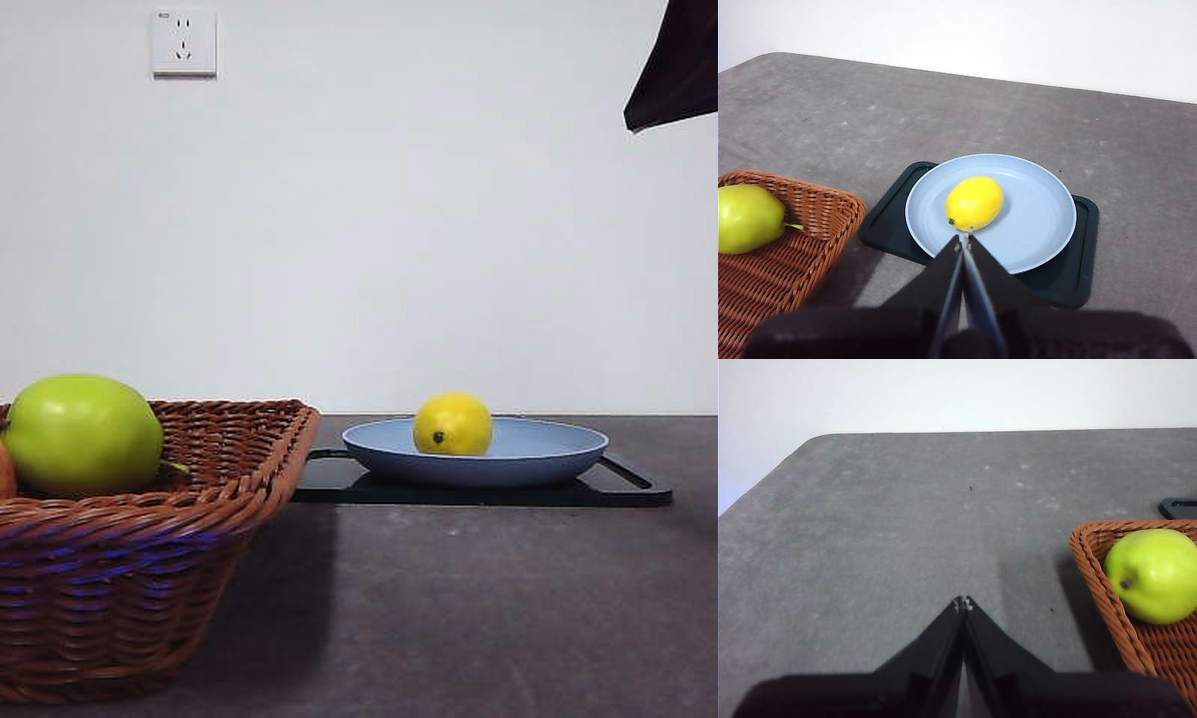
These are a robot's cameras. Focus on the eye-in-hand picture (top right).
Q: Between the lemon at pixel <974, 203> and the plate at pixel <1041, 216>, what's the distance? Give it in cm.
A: Approx. 9.2cm
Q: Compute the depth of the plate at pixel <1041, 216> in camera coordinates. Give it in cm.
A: Approx. 40.3cm
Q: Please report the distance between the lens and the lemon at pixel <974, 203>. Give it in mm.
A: Approx. 363mm
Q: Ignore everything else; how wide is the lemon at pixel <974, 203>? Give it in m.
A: Approx. 0.071m
